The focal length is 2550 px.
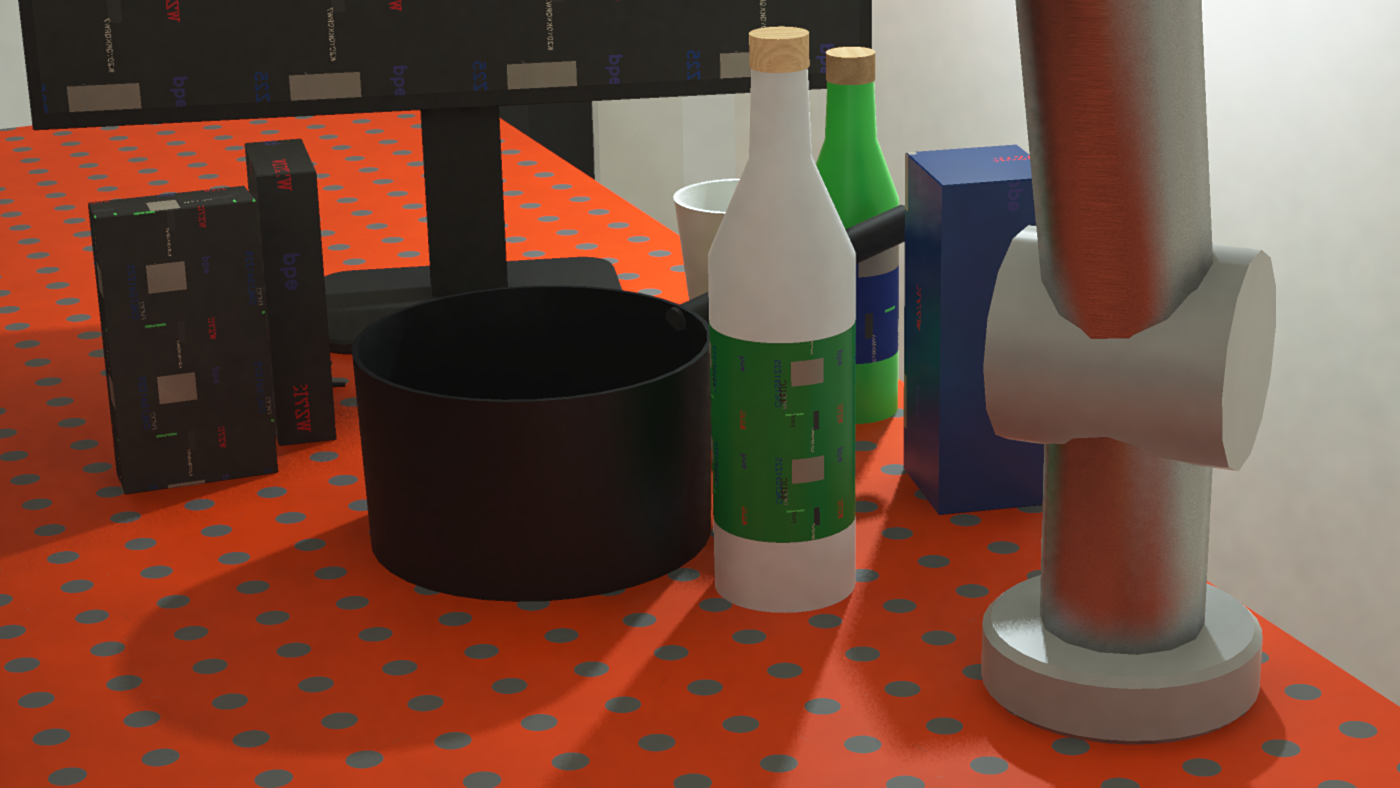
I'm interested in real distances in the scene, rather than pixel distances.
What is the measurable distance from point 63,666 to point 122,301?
26.4cm

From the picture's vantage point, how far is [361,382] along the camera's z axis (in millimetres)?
1379

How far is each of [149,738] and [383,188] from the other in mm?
994

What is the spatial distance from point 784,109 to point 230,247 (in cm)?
38.9

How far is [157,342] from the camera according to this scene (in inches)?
58.89

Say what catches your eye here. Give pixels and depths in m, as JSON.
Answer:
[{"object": "bottle", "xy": [782, 358], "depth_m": 1.295}]

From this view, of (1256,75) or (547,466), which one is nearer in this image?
(547,466)

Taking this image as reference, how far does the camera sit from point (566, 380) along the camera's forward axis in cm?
152.4

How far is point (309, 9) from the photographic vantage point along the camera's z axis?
174.8 centimetres

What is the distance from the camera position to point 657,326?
4.872 ft

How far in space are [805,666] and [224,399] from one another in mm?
433

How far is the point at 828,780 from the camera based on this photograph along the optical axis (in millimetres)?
1171

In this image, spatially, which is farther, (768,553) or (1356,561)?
(1356,561)

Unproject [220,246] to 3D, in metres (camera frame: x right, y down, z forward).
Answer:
(-0.280, -0.086, 1.490)

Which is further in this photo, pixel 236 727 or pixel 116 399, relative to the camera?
pixel 116 399

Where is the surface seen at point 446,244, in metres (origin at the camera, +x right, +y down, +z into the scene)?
(-0.182, -0.107, 1.828)

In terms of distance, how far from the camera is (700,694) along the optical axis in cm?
125.6

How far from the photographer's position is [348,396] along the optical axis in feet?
5.490
